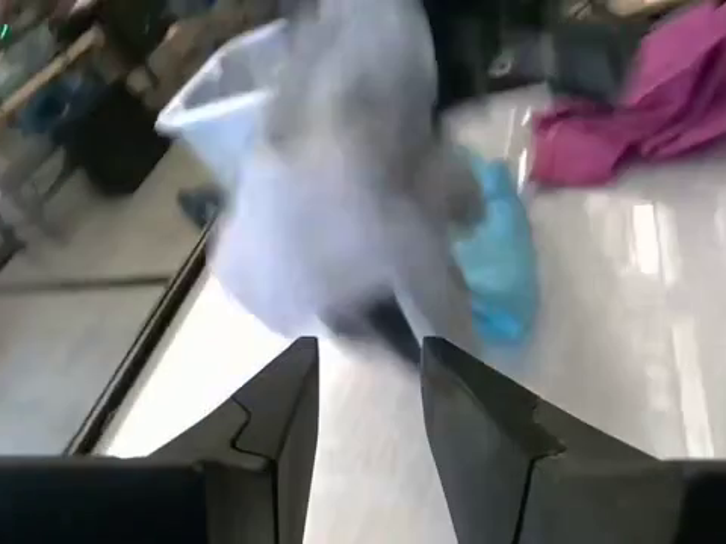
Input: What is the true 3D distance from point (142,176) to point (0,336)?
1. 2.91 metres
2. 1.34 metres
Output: 2
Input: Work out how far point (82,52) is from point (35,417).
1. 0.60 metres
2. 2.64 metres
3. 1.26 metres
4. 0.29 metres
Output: 2
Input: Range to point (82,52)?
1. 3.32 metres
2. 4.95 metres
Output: 1
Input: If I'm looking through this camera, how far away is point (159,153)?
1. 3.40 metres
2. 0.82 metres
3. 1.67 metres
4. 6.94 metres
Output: 1
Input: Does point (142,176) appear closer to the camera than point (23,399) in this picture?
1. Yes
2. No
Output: 2
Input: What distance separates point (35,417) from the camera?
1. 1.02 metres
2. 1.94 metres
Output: 2
